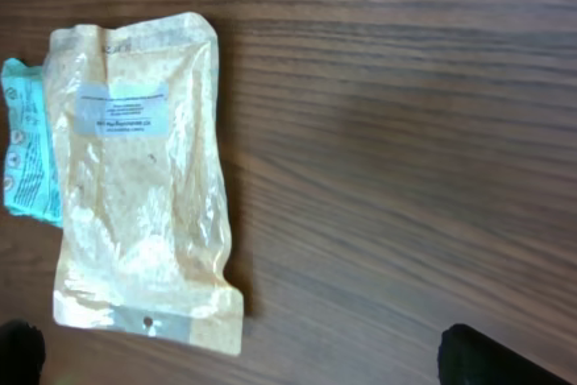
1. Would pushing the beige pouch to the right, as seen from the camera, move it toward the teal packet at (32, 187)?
no
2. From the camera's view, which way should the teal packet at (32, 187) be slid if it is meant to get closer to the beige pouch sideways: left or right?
right
